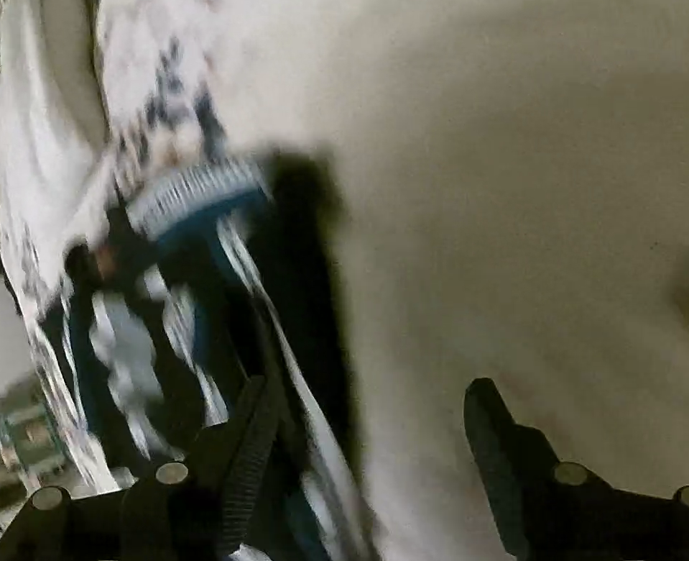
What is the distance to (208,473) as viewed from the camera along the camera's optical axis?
7.9cm

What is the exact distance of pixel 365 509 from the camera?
0.737ft

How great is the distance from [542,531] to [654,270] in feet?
0.291

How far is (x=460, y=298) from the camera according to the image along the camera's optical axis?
0.514 ft

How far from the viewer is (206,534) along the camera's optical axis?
0.069 m

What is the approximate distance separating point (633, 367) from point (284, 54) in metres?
0.187

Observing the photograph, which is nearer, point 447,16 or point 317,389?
point 447,16

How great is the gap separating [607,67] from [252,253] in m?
0.160

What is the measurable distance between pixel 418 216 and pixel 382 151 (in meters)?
0.028

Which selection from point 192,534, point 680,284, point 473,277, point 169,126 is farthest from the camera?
point 169,126

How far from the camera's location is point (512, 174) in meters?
0.133

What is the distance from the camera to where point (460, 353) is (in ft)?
0.533

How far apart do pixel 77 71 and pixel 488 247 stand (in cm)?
35.4

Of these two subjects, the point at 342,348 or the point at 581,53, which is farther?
the point at 342,348

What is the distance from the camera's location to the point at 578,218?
0.122 meters

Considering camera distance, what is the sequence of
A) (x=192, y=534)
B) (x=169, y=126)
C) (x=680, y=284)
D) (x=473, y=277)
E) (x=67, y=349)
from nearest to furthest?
(x=192, y=534) < (x=680, y=284) < (x=473, y=277) < (x=169, y=126) < (x=67, y=349)

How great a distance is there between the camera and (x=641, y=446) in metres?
0.122

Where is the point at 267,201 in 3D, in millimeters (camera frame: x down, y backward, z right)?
(-35, -197, -35)

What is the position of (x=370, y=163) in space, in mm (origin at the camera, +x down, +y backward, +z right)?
(-45, -167, 10)

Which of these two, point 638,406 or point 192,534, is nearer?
point 192,534

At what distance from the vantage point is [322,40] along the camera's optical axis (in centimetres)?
16.4

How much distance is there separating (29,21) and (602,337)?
0.451 metres

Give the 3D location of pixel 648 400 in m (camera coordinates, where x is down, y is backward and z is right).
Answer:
(0.041, -0.118, 0.100)
